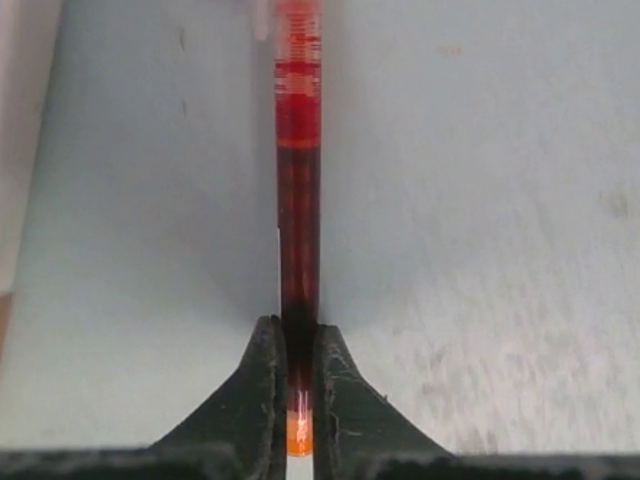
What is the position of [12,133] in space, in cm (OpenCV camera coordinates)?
(-6.5, -2.2, 13.1)

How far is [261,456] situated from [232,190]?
7.9 cm

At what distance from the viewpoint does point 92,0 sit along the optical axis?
13.1 cm

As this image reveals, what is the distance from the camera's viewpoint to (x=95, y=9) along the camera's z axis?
5.16 inches

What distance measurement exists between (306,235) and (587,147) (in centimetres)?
6.5

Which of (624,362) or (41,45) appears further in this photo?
(624,362)

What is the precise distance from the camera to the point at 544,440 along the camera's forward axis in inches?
6.35

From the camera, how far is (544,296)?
14.9 cm

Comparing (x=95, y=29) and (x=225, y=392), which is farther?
(x=95, y=29)

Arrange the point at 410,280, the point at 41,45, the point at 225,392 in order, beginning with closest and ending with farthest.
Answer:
the point at 225,392 → the point at 41,45 → the point at 410,280

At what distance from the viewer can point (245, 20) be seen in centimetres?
13.2

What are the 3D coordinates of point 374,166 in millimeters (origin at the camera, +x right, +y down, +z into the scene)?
(12, -16, 140)

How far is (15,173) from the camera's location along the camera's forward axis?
135 mm

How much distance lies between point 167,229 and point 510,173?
8.0 cm

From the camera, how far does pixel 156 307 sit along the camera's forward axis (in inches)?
5.97

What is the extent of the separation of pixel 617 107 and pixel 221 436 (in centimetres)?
11.0

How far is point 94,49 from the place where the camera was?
0.134m

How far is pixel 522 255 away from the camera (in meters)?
0.146

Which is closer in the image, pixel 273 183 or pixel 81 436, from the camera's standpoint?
pixel 273 183

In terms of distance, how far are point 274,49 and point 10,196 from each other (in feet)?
0.218

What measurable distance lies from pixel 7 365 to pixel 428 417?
0.360 feet

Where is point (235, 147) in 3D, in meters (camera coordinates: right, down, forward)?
(-0.019, -0.021, 0.140)

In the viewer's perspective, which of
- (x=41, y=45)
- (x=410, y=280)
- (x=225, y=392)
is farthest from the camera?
(x=410, y=280)
